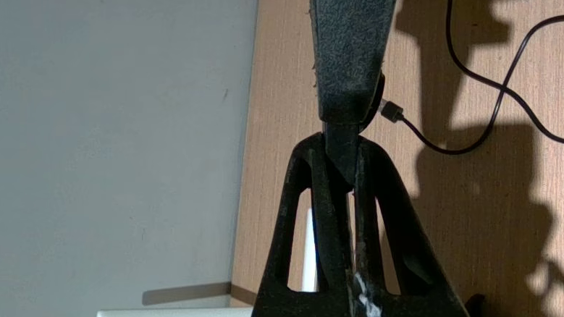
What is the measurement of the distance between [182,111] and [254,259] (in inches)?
7.64

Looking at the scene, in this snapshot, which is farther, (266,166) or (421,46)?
(266,166)

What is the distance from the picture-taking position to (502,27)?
1.260 feet

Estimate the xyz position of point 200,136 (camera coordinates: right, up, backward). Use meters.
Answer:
(-0.095, 0.025, -0.560)

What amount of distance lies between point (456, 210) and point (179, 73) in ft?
1.102

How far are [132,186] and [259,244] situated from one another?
0.162 m

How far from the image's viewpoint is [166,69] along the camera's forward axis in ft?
1.746

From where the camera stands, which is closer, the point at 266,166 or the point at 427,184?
the point at 427,184

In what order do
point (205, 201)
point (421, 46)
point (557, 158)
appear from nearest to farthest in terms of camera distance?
1. point (557, 158)
2. point (421, 46)
3. point (205, 201)

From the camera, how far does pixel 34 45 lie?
0.439 metres

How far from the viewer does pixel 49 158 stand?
442 mm

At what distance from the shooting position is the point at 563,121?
1.123 feet

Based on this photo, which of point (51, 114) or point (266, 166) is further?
point (266, 166)

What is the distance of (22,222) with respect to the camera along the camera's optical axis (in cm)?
42.4

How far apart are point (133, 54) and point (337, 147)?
17.40 inches

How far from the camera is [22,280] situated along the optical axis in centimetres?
42.1

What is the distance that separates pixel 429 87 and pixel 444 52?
34mm

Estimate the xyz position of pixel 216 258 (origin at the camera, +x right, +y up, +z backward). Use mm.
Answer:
(-78, -120, -566)

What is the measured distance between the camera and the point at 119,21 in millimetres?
498

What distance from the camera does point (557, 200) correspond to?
0.337 m

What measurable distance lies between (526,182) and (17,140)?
43.1cm

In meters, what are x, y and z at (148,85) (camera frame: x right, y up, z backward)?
(-0.144, 0.079, -0.517)

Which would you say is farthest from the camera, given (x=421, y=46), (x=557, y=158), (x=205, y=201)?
(x=205, y=201)
